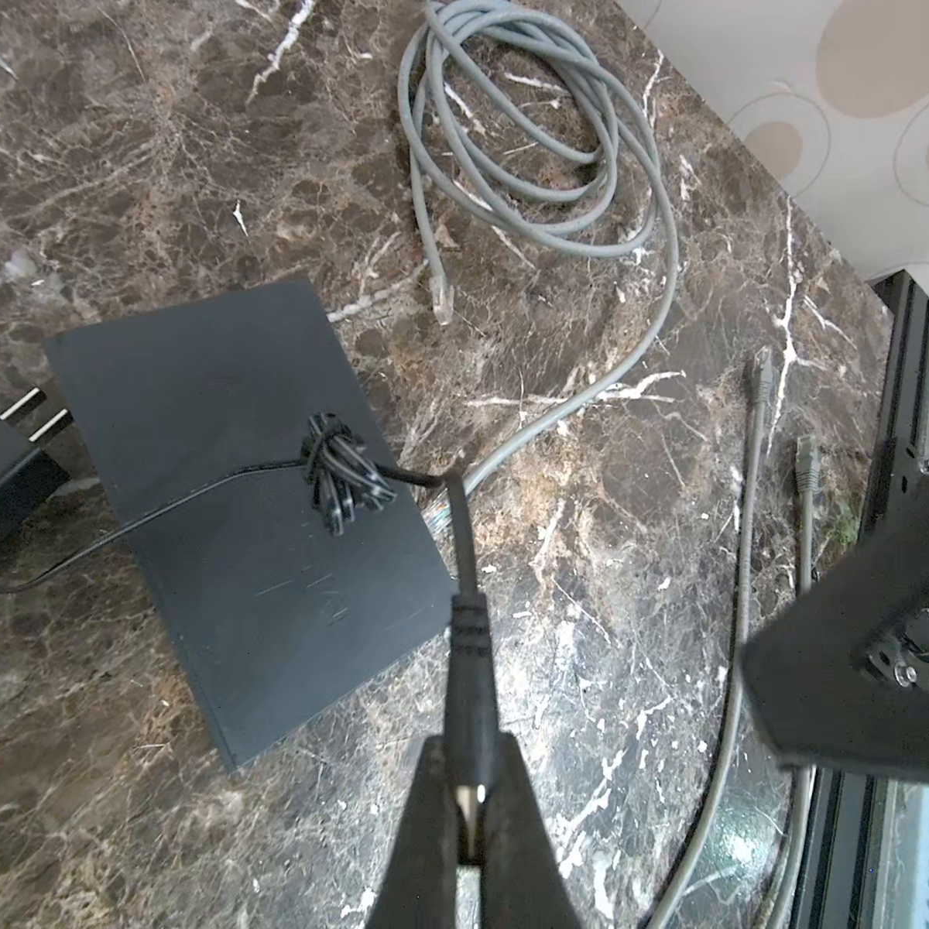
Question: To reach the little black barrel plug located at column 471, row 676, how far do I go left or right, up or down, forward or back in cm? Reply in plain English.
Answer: 0.1 centimeters right, 2.3 centimeters up and 0.2 centimeters back in the gripper frame.

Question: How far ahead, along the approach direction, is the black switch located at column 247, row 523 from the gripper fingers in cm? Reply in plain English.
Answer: 10.7 centimeters along the approach axis.

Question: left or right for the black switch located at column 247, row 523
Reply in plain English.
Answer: It's left for the black switch located at column 247, row 523.

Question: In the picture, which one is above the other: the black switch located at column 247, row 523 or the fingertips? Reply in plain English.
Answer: The black switch located at column 247, row 523 appears above the fingertips in the picture.

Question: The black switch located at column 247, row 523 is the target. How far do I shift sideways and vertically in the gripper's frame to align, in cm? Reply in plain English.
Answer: To line the gripper up with the black switch located at column 247, row 523 in its own frame, it should move 8.1 centimeters left and 2.0 centimeters down.

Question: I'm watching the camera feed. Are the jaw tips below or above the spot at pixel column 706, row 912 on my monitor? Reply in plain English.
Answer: The jaw tips appear above the spot at pixel column 706, row 912 in the camera image.

